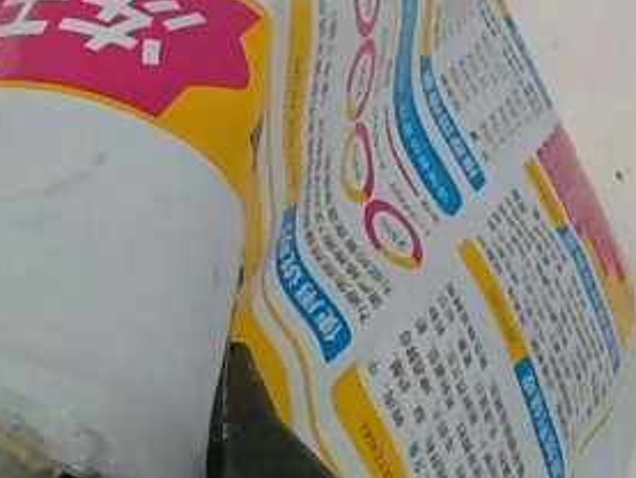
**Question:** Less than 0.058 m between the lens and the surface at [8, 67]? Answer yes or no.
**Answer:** No.

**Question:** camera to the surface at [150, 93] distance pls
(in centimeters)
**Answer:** ~13.4 cm.

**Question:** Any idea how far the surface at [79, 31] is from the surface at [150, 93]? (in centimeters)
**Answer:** ~1.6 cm.

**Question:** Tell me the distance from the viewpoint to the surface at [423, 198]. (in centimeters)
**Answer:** ~21.6 cm.

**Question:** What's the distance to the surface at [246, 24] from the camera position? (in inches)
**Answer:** ~6.1 in.

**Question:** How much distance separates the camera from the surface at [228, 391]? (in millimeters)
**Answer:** ~118 mm.

